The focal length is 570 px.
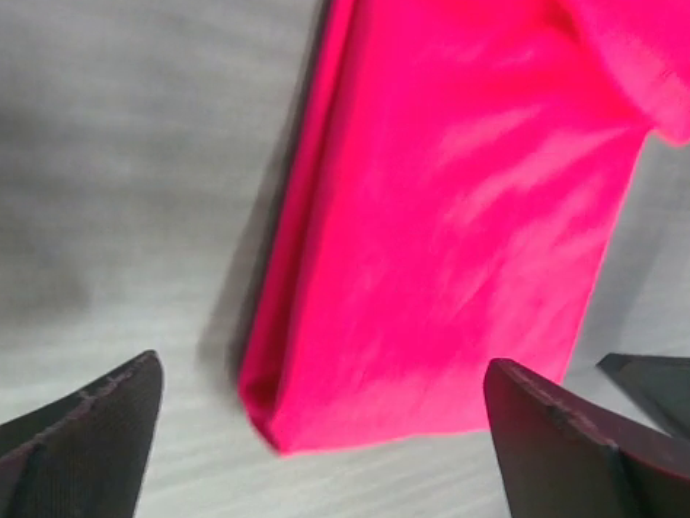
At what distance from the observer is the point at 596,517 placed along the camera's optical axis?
0.086 meters

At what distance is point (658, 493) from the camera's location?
7.0cm

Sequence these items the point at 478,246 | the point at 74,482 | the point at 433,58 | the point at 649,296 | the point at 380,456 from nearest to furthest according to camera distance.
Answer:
the point at 74,482, the point at 433,58, the point at 478,246, the point at 380,456, the point at 649,296

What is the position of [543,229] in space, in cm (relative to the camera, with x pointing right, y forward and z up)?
(8.9, 25.9, 1.3)

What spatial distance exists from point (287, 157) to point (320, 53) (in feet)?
0.111

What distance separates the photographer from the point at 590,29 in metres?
0.228

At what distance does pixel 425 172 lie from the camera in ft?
0.667

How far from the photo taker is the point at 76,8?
13.9 centimetres

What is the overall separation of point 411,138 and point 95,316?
0.114 metres

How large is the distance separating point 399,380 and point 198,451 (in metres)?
0.080

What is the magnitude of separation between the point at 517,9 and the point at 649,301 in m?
0.283

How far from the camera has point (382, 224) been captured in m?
0.196

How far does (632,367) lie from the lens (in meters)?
0.305

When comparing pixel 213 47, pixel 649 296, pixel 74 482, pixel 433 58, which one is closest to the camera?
pixel 74 482

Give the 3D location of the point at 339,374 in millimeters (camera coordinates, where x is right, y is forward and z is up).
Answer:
(-2, 199, -41)

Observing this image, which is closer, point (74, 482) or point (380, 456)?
point (74, 482)

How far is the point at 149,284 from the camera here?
0.171 meters

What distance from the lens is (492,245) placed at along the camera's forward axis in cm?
24.0

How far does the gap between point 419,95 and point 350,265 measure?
0.200 feet

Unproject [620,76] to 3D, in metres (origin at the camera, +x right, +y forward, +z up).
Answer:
(0.118, 0.249, 0.078)

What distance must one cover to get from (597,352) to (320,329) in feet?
0.879

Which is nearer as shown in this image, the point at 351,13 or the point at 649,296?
the point at 351,13

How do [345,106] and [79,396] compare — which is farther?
[345,106]
